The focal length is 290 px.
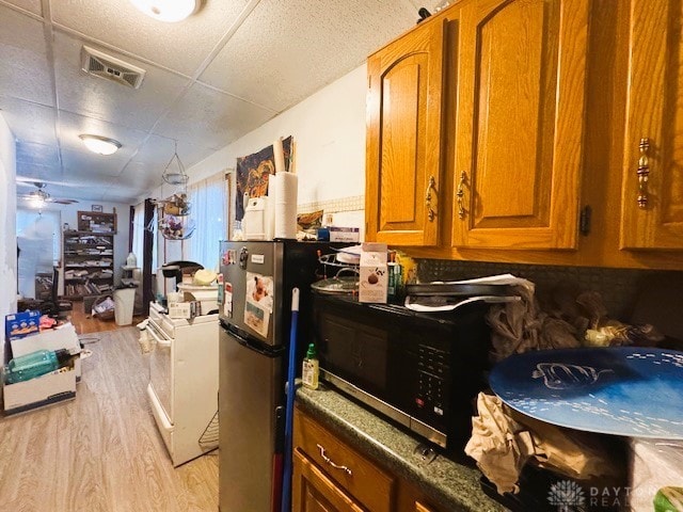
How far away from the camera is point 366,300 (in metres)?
0.92

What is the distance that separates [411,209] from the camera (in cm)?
100

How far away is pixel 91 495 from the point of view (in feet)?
5.35

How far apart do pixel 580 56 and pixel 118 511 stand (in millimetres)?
2640

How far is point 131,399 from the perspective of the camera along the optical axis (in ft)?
8.75

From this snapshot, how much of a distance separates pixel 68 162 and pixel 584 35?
5.00 metres

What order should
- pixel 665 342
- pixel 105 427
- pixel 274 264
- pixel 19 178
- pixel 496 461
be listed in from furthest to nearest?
pixel 19 178, pixel 105 427, pixel 274 264, pixel 665 342, pixel 496 461

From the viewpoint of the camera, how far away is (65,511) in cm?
153

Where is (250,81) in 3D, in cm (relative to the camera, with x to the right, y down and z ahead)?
(-54, -104, 173)

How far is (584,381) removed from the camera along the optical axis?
2.11 ft

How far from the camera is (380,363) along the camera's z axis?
88cm

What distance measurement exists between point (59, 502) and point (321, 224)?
209 centimetres

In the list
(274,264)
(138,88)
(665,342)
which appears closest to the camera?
(665,342)

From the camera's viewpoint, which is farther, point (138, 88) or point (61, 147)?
point (61, 147)

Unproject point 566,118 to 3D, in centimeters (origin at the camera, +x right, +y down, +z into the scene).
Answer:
(52, -32, 68)

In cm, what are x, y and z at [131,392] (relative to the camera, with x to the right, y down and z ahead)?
(-202, 131, 281)

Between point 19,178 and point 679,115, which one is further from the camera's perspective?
point 19,178

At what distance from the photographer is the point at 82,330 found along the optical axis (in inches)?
184

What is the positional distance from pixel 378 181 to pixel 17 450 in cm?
294

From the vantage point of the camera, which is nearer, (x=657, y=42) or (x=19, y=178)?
(x=657, y=42)

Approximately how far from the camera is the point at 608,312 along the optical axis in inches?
34.7

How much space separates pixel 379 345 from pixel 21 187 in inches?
299

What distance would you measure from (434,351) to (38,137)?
3930 mm
